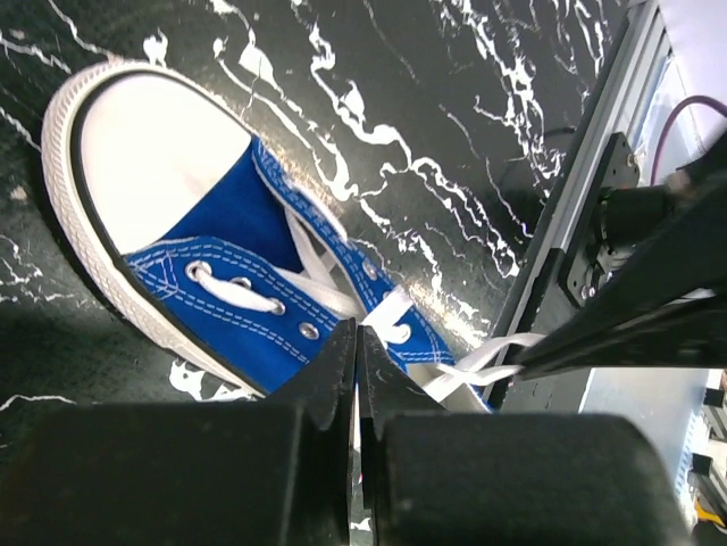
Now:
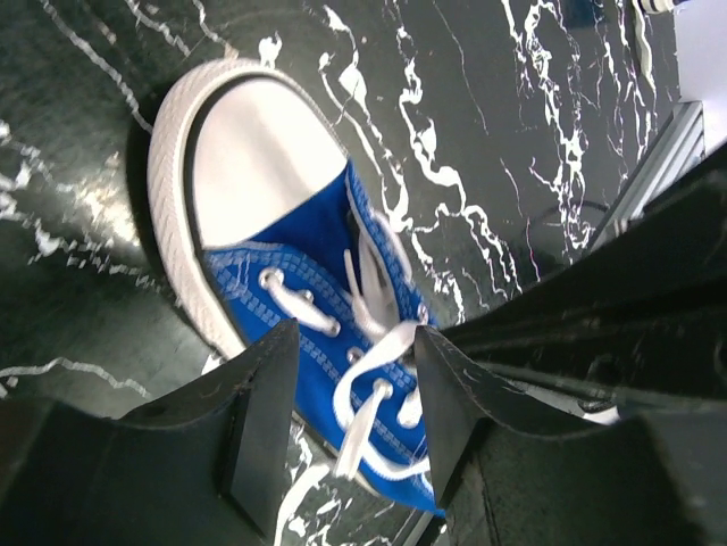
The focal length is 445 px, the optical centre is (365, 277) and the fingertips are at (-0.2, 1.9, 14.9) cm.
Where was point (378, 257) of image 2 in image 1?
[305, 223]
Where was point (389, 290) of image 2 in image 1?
[328, 254]
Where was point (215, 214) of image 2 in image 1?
[121, 219]
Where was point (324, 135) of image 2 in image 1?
[221, 117]
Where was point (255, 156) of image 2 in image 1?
[146, 153]
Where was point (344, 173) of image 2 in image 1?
[249, 150]
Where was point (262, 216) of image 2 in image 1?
[174, 212]
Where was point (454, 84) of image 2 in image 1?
[368, 40]
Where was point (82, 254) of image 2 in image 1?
[12, 288]
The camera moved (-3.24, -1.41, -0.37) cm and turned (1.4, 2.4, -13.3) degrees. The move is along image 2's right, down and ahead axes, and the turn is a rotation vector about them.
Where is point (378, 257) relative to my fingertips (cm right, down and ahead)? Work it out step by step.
Same point in image 1: (305, 223)
Lens distortion: small
With the camera's turn undone = (305, 223) rotated by (-1.4, -2.4, 13.3) degrees = (299, 219)
Shift in x = 299 - 378 = -79 px
Pixels from centre = 299 - 365 = -66 px
Depth = (focal length · move right - pixels from centre · move ahead) / shift = (445 · (-3.24) - (-66) · (-0.37)) / (-79) = (-1441.8 - 24.42) / (-79) = -1466.22 / (-79) = 18.6 cm
Right of the camera = (x - centre x) · depth / focal length = (378 - 365) · 18.6 / 445 = 0.5 cm
Down from the camera = (y - centre y) · depth / focal length = (257 - 277) · 18.6 / 445 = -0.8 cm
From the fingertips = (right, down, depth) - fingertips = (0.5, -0.8, 18.6) - (-0.2, 1.9, 14.9) = (0.7, -2.7, 3.7) cm
Is that point where the fingertips would close? no
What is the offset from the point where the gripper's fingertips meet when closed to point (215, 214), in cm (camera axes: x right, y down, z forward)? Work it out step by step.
Same point in image 1: (121, 219)
Lens distortion: small
With the camera's turn undone = (121, 219) rotated by (-1.4, -2.4, 13.3) degrees = (117, 171)
Shift in x = 117 - 215 = -98 px
Pixels from centre = 117 - 365 = -248 px
Depth = (focal length · move right - pixels from centre · move ahead) / shift = (445 · (-3.24) - (-248) · (-0.37)) / (-98) = (-1441.8 - 91.76) / (-98) = -1533.56 / (-98) = 15.6 cm
Right of the camera = (x - centre x) · depth / focal length = (215 - 365) · 15.6 / 445 = -5.3 cm
Down from the camera = (y - centre y) · depth / focal length = (214 - 277) · 15.6 / 445 = -2.2 cm
From the fingertips = (right, down, depth) - fingertips = (-5.3, -2.2, 15.6) - (-0.2, 1.9, 14.9) = (-5.1, -4.1, 0.7) cm
Is that point where the fingertips would close? no
